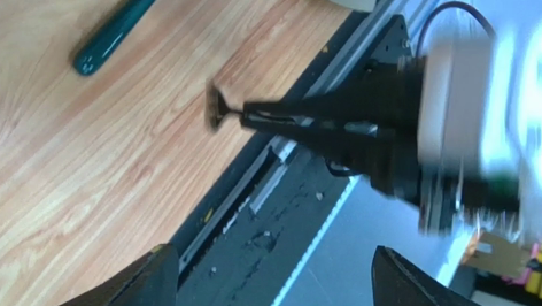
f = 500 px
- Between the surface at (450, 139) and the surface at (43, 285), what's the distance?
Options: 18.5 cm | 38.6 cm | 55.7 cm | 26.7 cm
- 26.7 cm
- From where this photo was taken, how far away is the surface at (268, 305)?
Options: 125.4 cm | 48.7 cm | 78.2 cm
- 48.7 cm
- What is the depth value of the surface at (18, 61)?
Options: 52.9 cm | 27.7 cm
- 27.7 cm
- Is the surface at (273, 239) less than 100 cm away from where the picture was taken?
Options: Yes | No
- Yes
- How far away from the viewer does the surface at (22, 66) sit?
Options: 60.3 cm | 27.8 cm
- 27.8 cm
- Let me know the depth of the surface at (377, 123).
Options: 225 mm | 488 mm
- 225 mm
